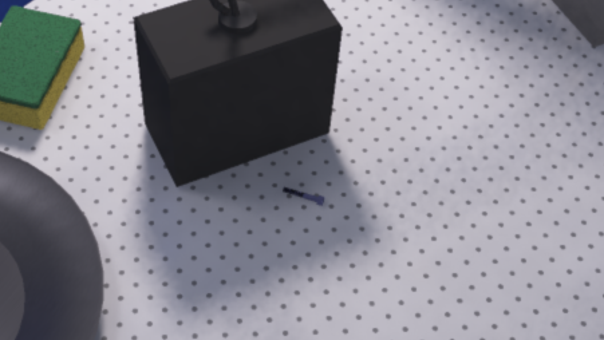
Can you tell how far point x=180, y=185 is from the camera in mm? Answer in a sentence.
It's roughly 679 mm from the lens.
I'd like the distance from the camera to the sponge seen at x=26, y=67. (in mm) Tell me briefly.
Close to 698 mm.
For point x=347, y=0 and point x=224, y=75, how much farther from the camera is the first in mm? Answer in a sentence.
Point x=347, y=0 is farther by 186 mm.
